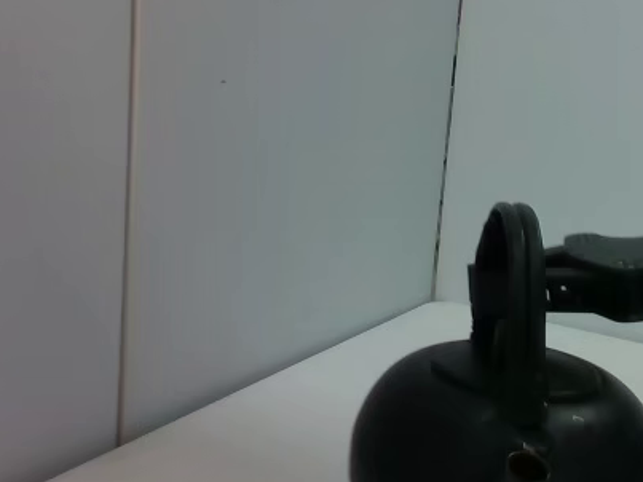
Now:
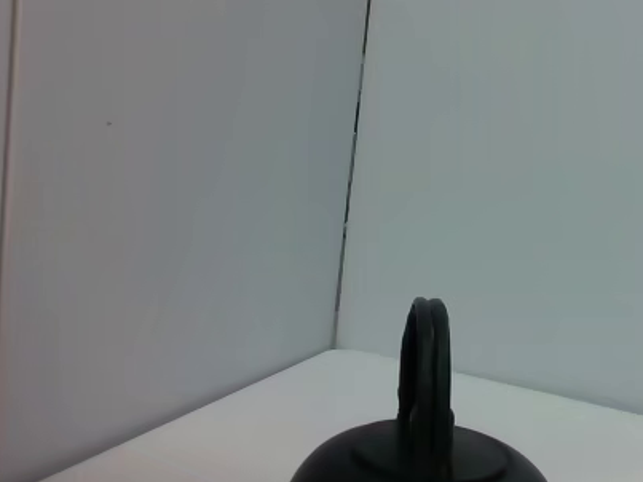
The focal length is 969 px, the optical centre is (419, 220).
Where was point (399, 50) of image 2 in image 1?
[494, 2]
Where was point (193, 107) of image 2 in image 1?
[297, 66]
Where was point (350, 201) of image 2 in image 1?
[446, 156]
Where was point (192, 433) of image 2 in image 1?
[302, 381]
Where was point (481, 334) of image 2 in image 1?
hidden
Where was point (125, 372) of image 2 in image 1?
[239, 323]
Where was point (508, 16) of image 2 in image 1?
out of view
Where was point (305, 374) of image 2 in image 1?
[406, 325]
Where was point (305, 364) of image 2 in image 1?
[405, 316]
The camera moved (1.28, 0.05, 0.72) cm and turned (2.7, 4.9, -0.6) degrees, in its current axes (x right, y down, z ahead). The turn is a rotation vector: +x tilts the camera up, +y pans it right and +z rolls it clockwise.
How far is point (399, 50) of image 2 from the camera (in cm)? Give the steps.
Same point in image 1: (494, 2)
Lens distortion: small
Without the rotation = (494, 2) rotated by (-2.7, -4.9, 0.6) degrees = (413, 50)
Disparity in x = 413 - 399 = 14 px
Pixels from centre = 413 - 419 = -6 px
Depth = (focal length * move right - pixels from centre * move ahead) / disparity = (969 * 1.28 - (-6) * 0.72) / 14 = (1240.32 - (-4.32)) / 14 = 1244.64 / 14 = 88.9 cm
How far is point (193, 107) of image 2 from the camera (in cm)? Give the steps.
Same point in image 1: (297, 66)
Lens distortion: small
Without the rotation = (297, 66) rotated by (-2.7, -4.9, 0.6) degrees = (214, 109)
Disparity in x = 214 - 193 = 21 px
Pixels from centre = 214 - 419 = -205 px
Depth = (focal length * move right - pixels from centre * move ahead) / disparity = (969 * 1.28 - (-205) * 0.72) / 21 = (1240.32 - (-147.6)) / 21 = 1387.92 / 21 = 66.1 cm
